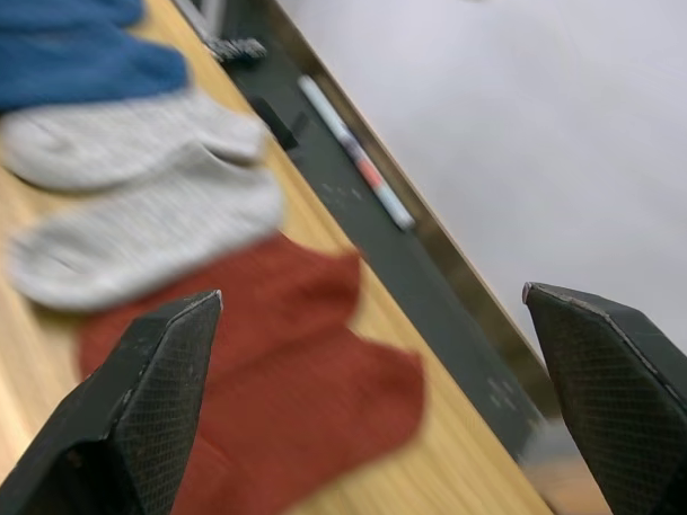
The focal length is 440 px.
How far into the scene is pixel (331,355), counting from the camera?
12.6 inches.
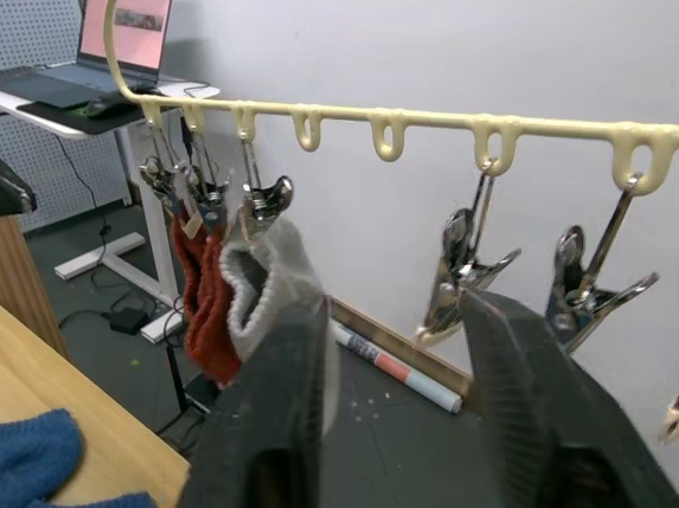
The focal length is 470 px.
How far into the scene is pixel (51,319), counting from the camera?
21.8 inches.
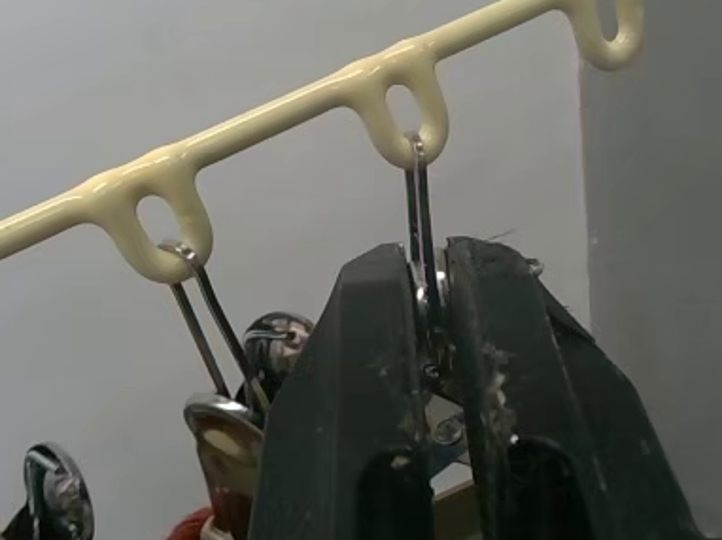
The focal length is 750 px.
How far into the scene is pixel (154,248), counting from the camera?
4.8 inches.
